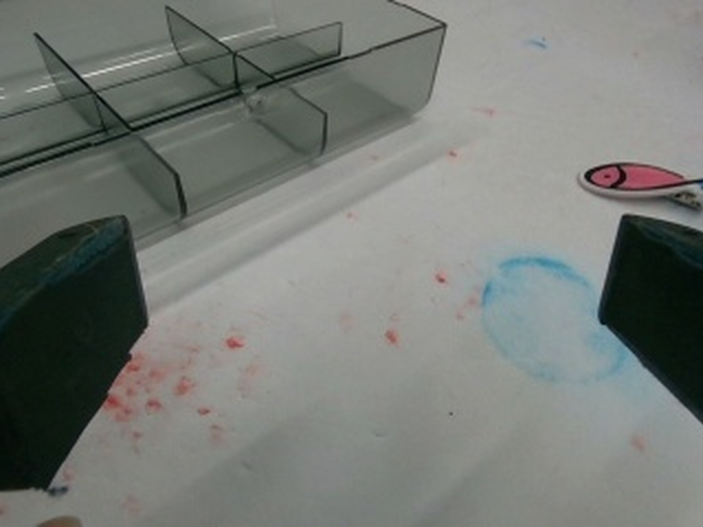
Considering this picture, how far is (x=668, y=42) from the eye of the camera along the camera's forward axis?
305 millimetres

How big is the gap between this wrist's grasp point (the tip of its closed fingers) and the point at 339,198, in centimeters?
7.8

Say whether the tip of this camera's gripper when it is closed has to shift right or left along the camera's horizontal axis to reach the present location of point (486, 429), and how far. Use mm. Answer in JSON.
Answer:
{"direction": "right", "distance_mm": 31}

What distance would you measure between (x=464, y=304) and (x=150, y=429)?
9.8 centimetres

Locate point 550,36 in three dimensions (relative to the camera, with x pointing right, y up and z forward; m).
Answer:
(0.125, 0.143, 0.299)

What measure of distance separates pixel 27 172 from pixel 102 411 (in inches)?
2.45

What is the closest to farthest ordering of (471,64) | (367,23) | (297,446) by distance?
1. (297,446)
2. (367,23)
3. (471,64)

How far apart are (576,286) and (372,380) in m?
0.080

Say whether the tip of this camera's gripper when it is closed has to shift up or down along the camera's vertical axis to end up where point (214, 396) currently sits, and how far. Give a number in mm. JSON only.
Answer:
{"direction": "down", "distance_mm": 40}

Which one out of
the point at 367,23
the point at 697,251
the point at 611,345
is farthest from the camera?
the point at 367,23

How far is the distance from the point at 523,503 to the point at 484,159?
0.138m

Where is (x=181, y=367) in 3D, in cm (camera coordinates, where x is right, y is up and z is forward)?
(-4.7, -2.9, 13.1)

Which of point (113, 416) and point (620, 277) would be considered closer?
point (620, 277)

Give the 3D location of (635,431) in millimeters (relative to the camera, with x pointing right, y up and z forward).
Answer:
(77, -45, 128)

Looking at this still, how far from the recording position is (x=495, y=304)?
154mm

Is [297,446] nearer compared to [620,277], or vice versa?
[620,277]

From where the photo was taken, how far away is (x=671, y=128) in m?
0.234

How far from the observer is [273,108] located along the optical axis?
0.156 metres

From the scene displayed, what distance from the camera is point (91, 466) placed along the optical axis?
0.112 metres

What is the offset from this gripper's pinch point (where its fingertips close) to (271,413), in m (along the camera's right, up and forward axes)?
(-0.025, -0.044, 0.017)

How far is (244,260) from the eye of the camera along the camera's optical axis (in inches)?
6.24

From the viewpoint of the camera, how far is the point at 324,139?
183 millimetres

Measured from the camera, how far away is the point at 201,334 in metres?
0.138

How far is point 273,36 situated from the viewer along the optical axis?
0.263m

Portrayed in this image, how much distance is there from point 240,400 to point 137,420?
2.6cm

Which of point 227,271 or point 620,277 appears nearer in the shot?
point 620,277

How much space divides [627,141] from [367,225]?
14.0 cm
